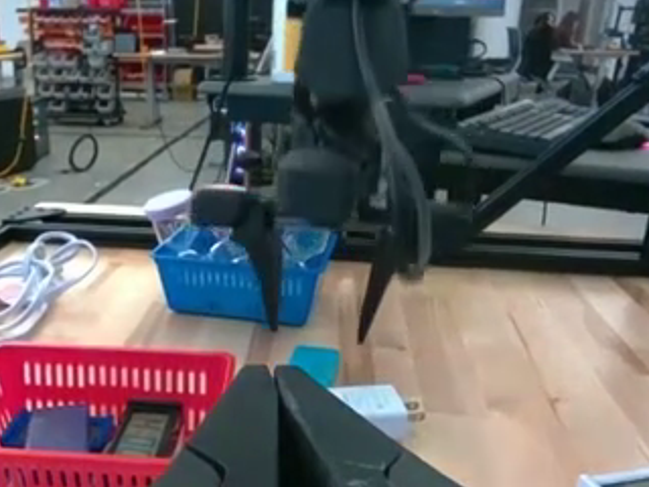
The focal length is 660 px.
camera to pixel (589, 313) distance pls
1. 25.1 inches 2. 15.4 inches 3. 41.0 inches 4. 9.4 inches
1. 25.1 inches
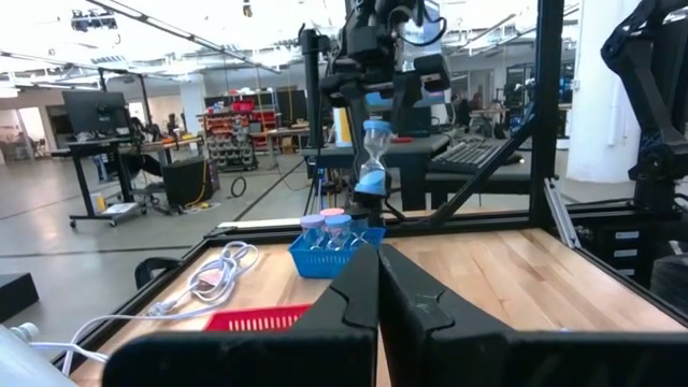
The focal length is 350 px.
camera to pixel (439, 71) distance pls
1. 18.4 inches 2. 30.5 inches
1. 18.4 inches
